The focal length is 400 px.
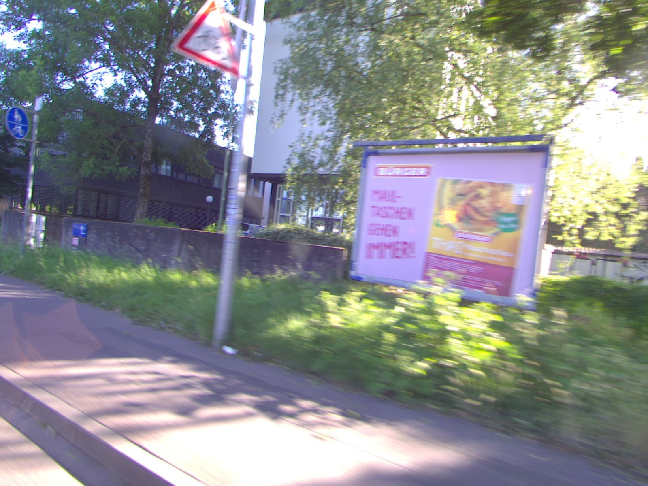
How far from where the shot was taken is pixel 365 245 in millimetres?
8867

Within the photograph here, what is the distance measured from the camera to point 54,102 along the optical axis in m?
16.5

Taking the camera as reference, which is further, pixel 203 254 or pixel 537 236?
pixel 203 254

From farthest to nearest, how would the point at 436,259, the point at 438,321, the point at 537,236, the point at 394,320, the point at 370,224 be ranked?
the point at 370,224, the point at 436,259, the point at 537,236, the point at 394,320, the point at 438,321

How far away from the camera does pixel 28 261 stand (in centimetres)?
860

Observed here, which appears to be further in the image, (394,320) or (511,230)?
(511,230)

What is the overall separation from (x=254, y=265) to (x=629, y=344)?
7.24 meters

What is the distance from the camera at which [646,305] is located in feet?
20.1

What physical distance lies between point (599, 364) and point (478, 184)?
407cm

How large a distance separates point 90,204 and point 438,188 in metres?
24.5

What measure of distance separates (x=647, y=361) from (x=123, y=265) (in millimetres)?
9433

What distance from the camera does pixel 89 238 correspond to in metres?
10.8

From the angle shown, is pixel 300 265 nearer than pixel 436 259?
No

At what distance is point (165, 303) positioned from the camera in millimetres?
6672

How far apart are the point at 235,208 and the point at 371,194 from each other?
4.51 m

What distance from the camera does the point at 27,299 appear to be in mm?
6487

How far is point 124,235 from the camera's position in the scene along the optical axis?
998cm

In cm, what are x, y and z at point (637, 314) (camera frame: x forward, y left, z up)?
(625, -515, -112)

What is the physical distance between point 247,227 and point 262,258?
27020 millimetres

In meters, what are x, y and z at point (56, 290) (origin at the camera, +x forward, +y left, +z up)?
(7.45, 4.80, -0.83)

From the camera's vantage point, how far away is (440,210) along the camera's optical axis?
25.9ft

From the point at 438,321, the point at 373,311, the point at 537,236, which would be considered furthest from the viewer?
the point at 537,236

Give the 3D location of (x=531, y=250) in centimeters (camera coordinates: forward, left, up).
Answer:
(692, -371, -13)
